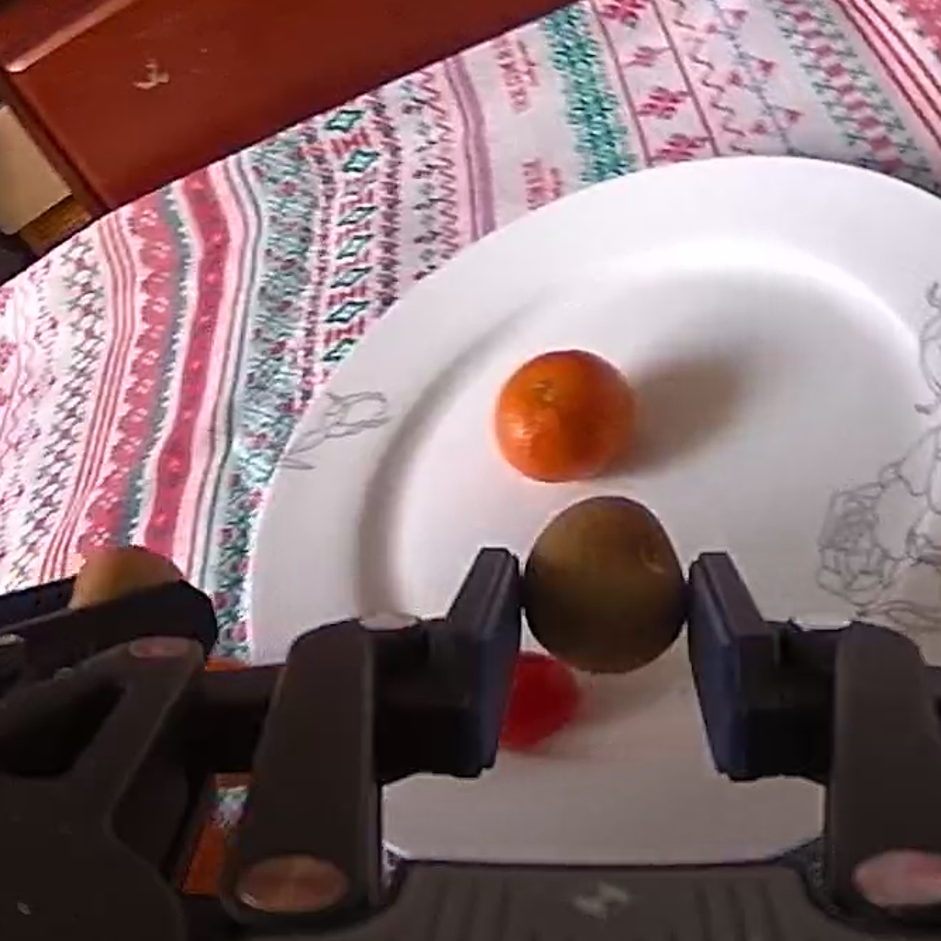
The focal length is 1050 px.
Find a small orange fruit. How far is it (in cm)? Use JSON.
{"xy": [569, 407], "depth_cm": 24.0}
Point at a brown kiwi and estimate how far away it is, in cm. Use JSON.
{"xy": [600, 566], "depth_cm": 14.2}
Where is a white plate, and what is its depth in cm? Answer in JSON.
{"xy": [860, 414], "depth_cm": 23.6}
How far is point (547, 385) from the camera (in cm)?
24.3
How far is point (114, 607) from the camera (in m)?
0.171
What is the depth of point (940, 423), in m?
0.222
